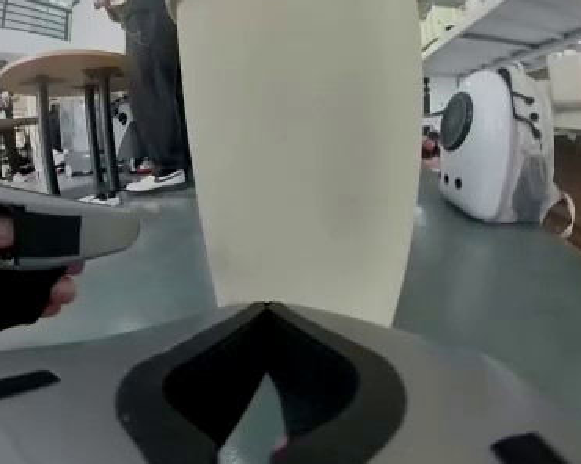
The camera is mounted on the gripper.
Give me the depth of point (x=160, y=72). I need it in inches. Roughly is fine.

Relative to the camera, point (x=160, y=72) sits at a depth of 33in.

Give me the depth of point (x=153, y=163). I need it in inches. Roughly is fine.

Relative to the camera, point (x=153, y=163) sits at a depth of 41in.

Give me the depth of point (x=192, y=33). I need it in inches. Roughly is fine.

Relative to the camera, point (x=192, y=33) sits at a depth of 5in.

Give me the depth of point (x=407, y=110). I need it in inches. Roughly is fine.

Relative to the camera, point (x=407, y=110) sits at a depth of 5in.

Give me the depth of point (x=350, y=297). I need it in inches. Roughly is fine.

Relative to the camera, point (x=350, y=297) sits at a depth of 7in.

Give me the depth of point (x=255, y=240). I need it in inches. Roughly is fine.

Relative to the camera, point (x=255, y=240) sits at a depth of 7in.

